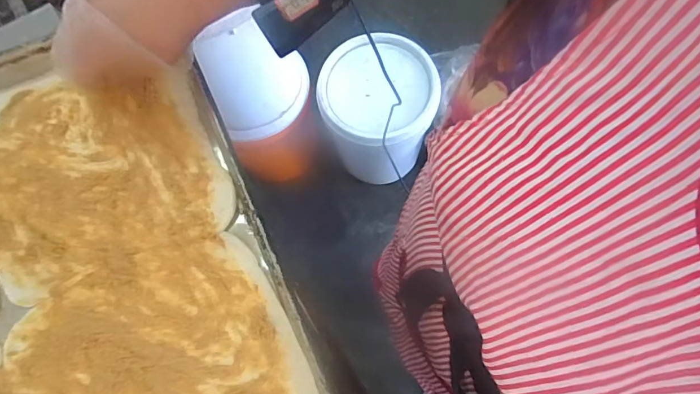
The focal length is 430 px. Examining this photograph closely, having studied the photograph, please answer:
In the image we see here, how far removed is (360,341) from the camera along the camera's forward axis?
1170 millimetres

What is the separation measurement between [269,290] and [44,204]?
7.75 inches

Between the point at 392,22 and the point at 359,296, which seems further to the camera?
the point at 392,22

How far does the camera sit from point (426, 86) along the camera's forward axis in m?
1.09

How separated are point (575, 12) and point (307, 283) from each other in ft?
3.45

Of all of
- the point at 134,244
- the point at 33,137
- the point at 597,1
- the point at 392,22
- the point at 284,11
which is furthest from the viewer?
the point at 392,22

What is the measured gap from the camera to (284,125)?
1.08m

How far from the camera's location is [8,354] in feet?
1.07

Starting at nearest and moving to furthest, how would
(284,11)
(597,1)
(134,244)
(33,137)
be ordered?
(597,1) → (284,11) → (134,244) → (33,137)

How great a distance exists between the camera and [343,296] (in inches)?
45.40

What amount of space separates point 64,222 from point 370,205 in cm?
109.1

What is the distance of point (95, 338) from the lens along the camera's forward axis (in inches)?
12.83

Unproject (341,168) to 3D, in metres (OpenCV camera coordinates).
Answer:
(-0.027, -0.094, 1.451)

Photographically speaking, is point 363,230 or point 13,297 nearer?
point 13,297

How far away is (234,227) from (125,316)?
10.1cm

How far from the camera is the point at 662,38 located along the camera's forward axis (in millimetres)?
155

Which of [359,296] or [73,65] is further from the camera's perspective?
[359,296]

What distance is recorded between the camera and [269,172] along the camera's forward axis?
140.9 cm

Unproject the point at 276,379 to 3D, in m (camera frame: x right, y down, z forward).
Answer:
(-0.052, 0.130, 0.309)

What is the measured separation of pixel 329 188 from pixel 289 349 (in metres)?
1.12

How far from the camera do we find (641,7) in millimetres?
157

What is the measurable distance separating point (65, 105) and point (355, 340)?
940 millimetres

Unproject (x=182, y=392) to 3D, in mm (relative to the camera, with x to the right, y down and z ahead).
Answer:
(-118, 139, 312)
